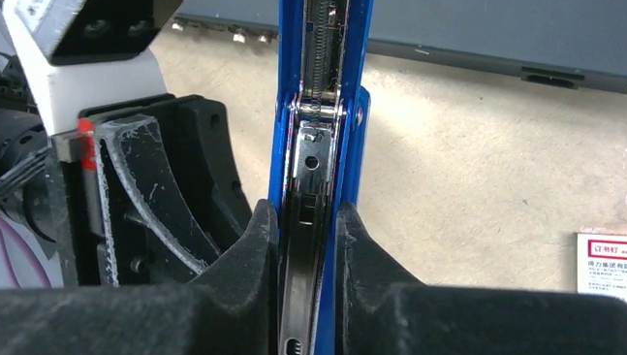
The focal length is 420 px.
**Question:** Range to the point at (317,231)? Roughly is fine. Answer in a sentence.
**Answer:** I'd say 4 inches.

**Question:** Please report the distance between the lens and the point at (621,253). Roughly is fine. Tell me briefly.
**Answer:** 9 inches, roughly.

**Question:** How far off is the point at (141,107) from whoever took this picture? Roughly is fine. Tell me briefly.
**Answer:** Maybe 7 inches.

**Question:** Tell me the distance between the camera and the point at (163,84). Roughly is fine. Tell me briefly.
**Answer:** 7 inches or so.

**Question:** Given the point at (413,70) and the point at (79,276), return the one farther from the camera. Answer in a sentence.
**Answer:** I think the point at (413,70).

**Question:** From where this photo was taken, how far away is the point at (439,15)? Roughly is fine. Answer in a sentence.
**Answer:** The depth is 10 inches.

